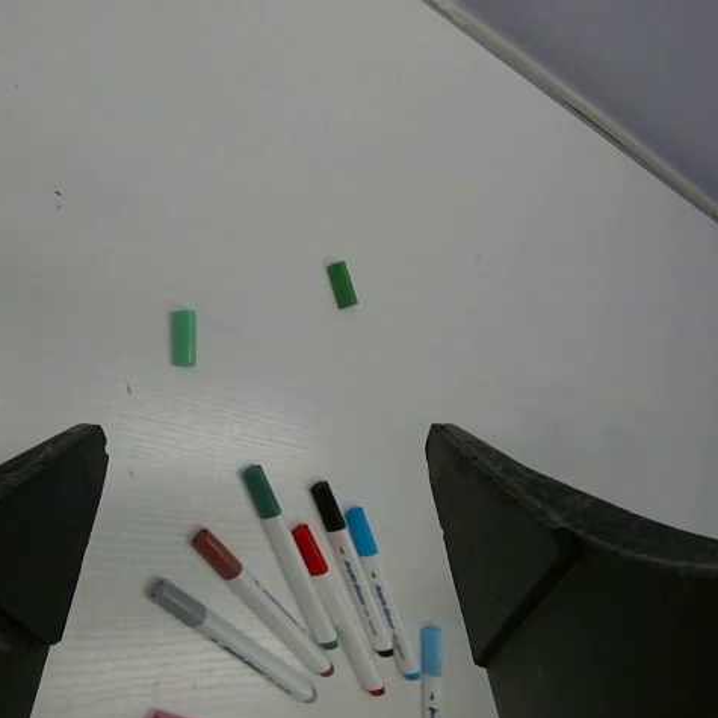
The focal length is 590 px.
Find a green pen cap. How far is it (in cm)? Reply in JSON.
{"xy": [256, 479], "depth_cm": 34.0}
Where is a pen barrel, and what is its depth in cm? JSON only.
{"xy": [262, 603], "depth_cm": 33.3}
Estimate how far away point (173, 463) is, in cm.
32.0
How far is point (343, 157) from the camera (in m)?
0.409
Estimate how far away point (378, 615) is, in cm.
37.5
